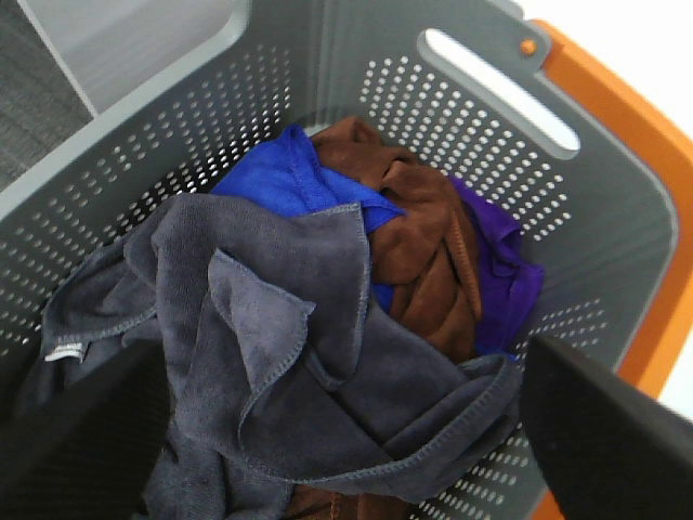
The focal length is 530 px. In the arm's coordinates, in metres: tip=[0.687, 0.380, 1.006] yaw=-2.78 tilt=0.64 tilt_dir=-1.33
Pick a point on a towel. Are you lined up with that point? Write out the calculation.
Towel: pixel (293, 358)
Where the gripper would land if lowered vertically: (305, 383)
Gap right in the image ≈ -0.009 m
Gap up in the image ≈ 0.011 m
Image right, in the arm's axes = (cos(yaw), sin(yaw)) = (cos(-2.78), sin(-2.78)) = (-0.935, -0.354)
Image up, in the arm's axes = (-sin(yaw), cos(yaw)) = (0.354, -0.935)
Move = gap right * image right + gap up * image up = -0.009 * (-0.935, -0.354) + 0.011 * (0.354, -0.935) = (0.012, -0.007) m
Goal = tip + move = (0.687, 0.380) + (0.012, -0.007) = (0.699, 0.373) m
Distance to move = sqrt(0.012^2 + (-0.007)^2) = 0.014 m
Lined up (within 0.02 m)? 0.014 < 0.02, so yes
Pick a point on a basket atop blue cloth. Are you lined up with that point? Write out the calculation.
Basket atop blue cloth: pixel (282, 179)
Where the gripper would land if lowered vertically: (305, 383)
Gap right in the image ≈ -0.019 m
Gap up in the image ≈ 0.130 m
Image right, in the arm's axes = (cos(yaw), sin(yaw)) = (cos(-2.78), sin(-2.78)) = (-0.935, -0.354)
Image up, in the arm's axes = (-sin(yaw), cos(yaw)) = (0.354, -0.935)
Move = gap right * image right + gap up * image up = -0.019 * (-0.935, -0.354) + 0.130 * (0.354, -0.935) = (0.064, -0.115) m
Goal = tip + move = (0.687, 0.380) + (0.064, -0.115) = (0.751, 0.265) m
Distance to move = sqrt(0.064^2 + (-0.115)^2) = 0.132 m
Lined up (within 0.02 m)? 0.132 >= 0.02, so no
